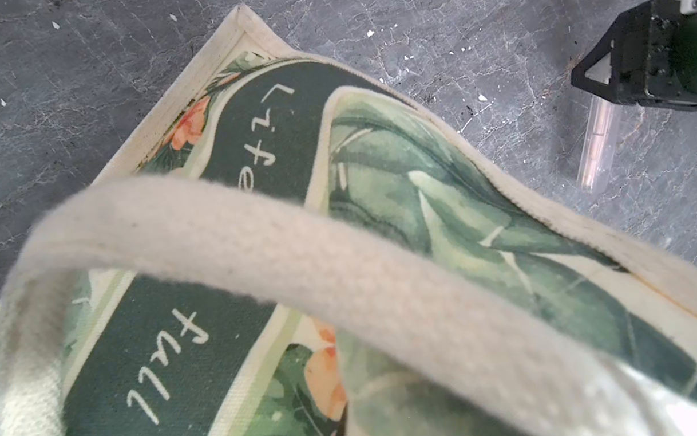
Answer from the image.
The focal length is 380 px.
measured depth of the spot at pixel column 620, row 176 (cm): 41
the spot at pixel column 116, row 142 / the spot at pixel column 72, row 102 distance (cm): 4
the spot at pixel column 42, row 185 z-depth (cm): 27
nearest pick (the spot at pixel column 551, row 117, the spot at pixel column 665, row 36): spot at pixel column 665, row 36
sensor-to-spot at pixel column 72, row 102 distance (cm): 27
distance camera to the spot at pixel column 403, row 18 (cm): 33
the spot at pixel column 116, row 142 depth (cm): 28
